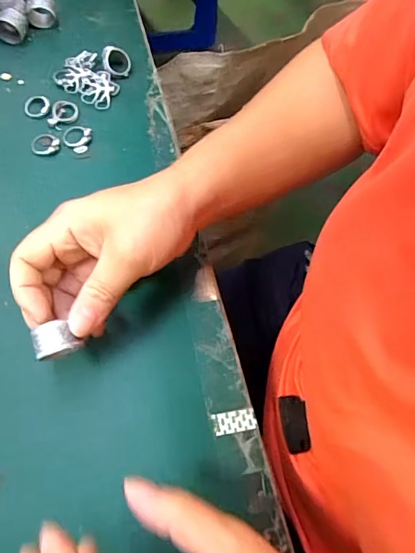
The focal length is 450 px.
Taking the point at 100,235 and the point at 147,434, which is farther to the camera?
the point at 147,434

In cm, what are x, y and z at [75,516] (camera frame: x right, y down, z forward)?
(-7.9, 13.9, 27.0)

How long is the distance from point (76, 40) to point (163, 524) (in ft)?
1.330

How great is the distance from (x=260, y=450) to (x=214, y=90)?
453mm

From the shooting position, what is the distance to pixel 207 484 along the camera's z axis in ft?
0.935

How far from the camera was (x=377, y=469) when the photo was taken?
230 mm

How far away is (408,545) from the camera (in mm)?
216

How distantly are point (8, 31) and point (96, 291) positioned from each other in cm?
30.9

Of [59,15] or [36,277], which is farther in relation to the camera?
[59,15]

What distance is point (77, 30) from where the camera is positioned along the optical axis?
40.8 centimetres

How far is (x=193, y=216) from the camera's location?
10.65 inches

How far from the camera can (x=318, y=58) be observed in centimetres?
32.3

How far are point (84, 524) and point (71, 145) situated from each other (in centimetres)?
27.4

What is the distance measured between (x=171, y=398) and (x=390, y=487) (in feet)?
0.442

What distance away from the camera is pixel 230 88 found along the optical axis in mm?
588

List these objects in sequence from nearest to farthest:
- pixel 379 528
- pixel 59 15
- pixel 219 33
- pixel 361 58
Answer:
1. pixel 379 528
2. pixel 361 58
3. pixel 59 15
4. pixel 219 33

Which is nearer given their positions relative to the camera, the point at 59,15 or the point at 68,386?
the point at 68,386

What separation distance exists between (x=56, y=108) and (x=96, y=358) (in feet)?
0.722

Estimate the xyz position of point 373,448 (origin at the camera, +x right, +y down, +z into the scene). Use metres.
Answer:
(0.078, 0.081, 0.230)

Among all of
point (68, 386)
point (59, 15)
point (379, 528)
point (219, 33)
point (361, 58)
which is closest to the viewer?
point (379, 528)

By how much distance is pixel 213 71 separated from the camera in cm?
54.5

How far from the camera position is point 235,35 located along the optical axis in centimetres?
131.6

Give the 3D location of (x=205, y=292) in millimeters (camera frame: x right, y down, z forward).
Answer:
(-3, 10, 329)
